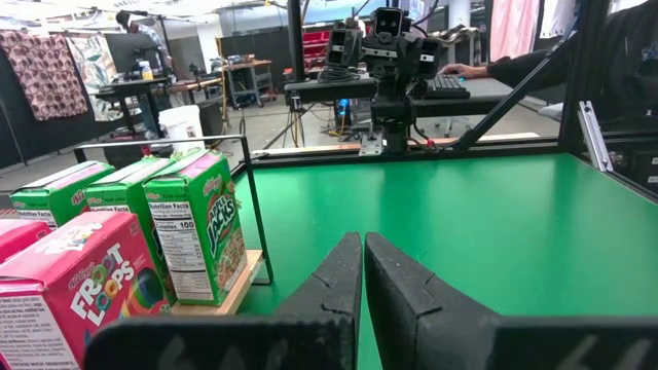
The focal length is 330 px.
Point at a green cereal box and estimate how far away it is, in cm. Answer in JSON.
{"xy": [190, 189], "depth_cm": 25.8}
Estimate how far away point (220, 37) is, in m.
5.149
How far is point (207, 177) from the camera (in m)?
0.282
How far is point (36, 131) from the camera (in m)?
4.662
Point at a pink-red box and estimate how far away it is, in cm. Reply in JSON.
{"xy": [80, 282], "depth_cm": 16.9}
